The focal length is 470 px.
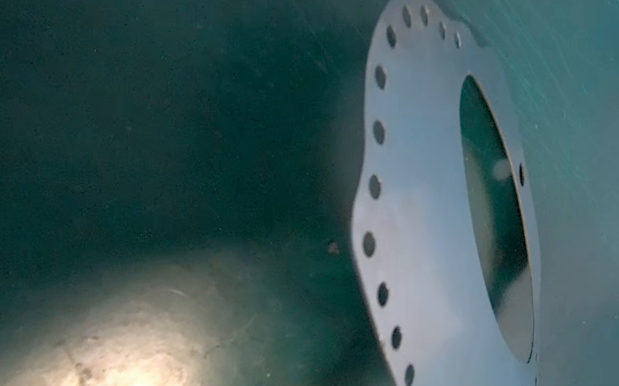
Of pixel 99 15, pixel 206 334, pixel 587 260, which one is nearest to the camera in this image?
pixel 99 15

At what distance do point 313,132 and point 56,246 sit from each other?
5.9cm

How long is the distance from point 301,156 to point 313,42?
2.7 centimetres

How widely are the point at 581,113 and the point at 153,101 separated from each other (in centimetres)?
17.1

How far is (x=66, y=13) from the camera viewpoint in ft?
0.331

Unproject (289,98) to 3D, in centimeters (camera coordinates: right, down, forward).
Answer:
(-0.4, -2.2, 12.3)

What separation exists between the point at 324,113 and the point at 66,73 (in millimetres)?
55

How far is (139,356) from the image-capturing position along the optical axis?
121 millimetres

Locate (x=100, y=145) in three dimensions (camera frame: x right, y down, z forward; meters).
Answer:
(-0.039, -0.009, 0.108)

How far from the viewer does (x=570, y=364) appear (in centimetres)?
23.1

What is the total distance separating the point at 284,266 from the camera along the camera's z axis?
133 mm

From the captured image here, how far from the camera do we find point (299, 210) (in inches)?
5.17

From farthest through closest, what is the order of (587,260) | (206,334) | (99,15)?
(587,260)
(206,334)
(99,15)

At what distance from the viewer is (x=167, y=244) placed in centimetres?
11.8

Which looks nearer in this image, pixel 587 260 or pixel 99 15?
pixel 99 15

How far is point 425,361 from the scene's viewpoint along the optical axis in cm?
11.9

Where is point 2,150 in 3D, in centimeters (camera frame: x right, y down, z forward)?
(-5.2, -0.7, 10.1)

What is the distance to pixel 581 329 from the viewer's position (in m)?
0.230

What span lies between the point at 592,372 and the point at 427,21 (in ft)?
0.756

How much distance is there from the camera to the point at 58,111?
0.104 m

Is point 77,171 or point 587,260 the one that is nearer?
point 77,171

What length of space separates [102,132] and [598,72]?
0.627ft
